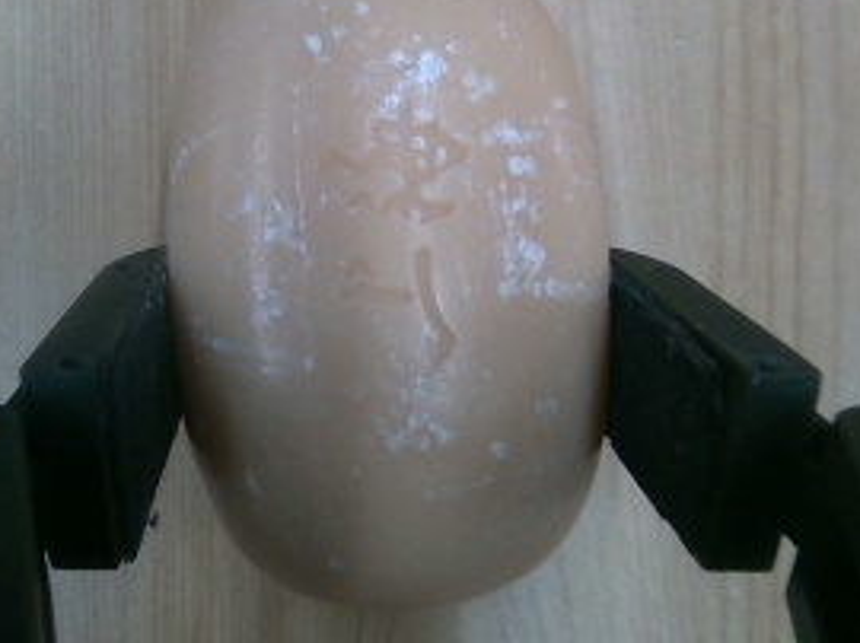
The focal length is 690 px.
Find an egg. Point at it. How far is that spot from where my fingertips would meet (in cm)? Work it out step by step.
Where the fingertips would meet: at (384, 313), depth ≈ 11.2 cm
Egg: at (390, 237), depth ≈ 7.3 cm
Ahead = object depth - fingertip depth = 7.3 - 11.2 = -3.9 cm
Right of the fingertips ≈ -0.3 cm
Down from the fingertips ≈ -1.1 cm
Straight-line distance = √(ahead² + right² + down²) = √((-3.9)² + (-0.3)² + (-1.1)²) = 4.1 cm
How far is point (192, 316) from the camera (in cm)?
8.0
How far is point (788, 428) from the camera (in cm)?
6.6
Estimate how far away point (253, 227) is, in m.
0.07
